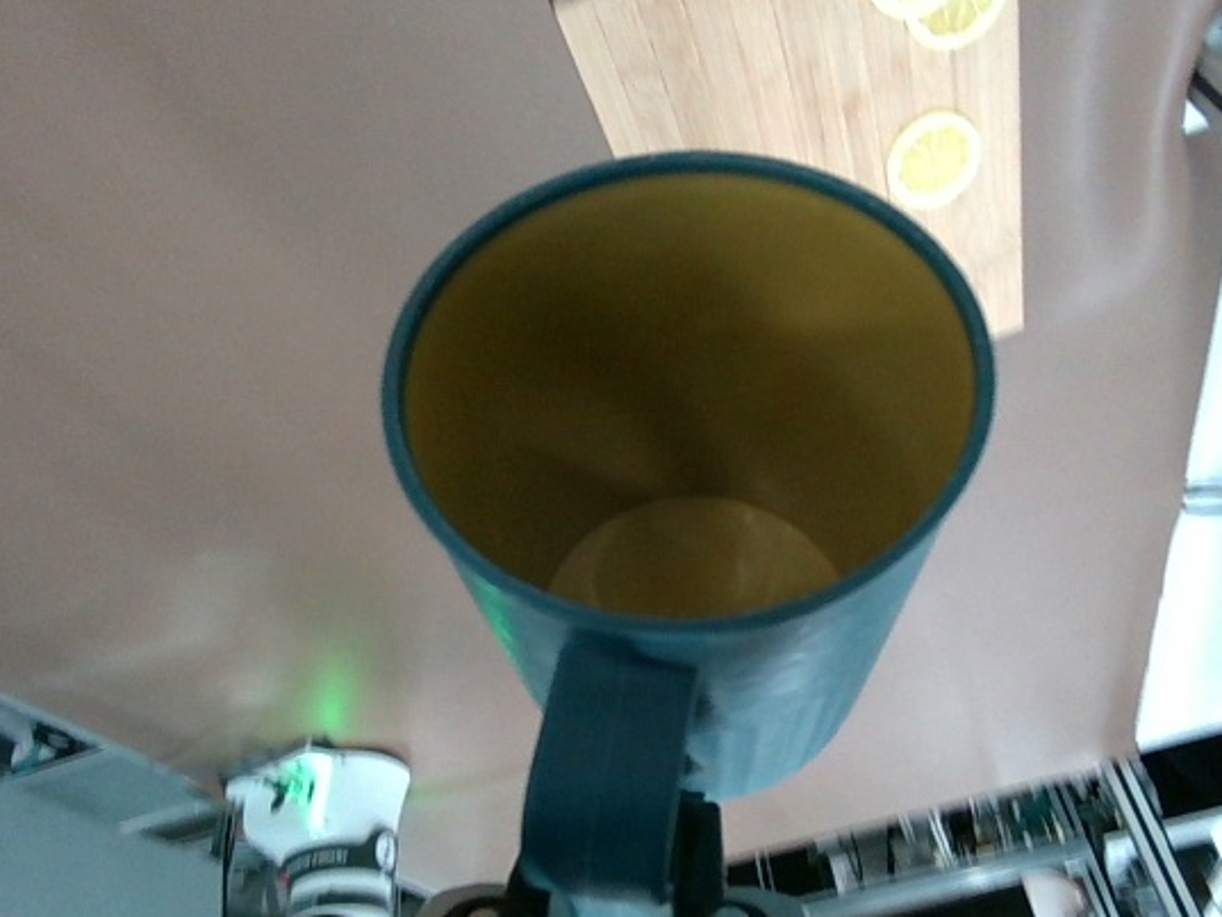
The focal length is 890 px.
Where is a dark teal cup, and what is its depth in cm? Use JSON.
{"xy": [688, 385], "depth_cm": 17.3}
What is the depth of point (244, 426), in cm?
65.4
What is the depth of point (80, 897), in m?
1.554
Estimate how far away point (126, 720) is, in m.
0.949
